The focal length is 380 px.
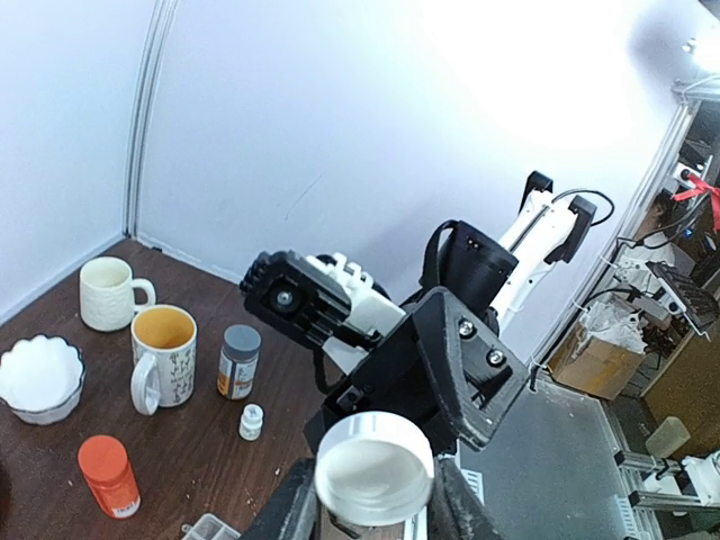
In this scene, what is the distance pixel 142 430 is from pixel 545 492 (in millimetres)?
644

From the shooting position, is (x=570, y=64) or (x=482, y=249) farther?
(x=570, y=64)

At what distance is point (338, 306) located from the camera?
0.613 feet

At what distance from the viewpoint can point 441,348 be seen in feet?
0.515

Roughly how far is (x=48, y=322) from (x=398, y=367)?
24.61 inches

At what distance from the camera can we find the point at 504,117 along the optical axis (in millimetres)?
605

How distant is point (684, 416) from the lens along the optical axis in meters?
1.909

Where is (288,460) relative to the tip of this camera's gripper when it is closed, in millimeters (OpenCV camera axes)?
(-112, 191, 376)

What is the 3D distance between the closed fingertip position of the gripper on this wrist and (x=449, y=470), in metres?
0.021

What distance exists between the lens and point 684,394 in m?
2.001

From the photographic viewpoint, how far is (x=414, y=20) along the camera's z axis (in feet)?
1.802

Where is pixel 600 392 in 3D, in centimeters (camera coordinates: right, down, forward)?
(60.3, 29.0, 84.0)

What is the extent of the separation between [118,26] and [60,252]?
446 mm

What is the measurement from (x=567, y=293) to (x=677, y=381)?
244.4 cm

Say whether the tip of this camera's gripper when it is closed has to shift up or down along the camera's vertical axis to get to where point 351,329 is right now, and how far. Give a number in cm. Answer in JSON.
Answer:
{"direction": "up", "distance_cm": 2.7}

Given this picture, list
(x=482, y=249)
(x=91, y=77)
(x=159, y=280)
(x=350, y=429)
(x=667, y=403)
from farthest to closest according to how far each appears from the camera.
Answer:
(x=667, y=403) > (x=159, y=280) > (x=91, y=77) > (x=482, y=249) > (x=350, y=429)

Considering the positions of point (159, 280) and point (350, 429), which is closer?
point (350, 429)

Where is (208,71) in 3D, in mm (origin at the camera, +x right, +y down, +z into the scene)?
(-320, -416, 626)

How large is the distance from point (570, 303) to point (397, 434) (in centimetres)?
78.8

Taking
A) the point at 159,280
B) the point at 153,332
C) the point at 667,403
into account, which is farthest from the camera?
the point at 667,403

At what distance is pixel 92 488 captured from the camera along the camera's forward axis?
0.268m

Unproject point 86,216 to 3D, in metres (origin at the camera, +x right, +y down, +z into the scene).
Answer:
(-0.583, -0.133, 0.620)

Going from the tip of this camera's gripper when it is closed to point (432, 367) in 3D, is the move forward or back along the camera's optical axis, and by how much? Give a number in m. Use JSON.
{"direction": "forward", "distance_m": 0.060}

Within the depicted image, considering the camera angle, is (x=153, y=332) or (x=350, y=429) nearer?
(x=350, y=429)

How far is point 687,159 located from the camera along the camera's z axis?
1.806 feet

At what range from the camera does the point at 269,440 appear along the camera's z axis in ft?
1.592

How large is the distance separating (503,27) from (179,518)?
86.9 cm
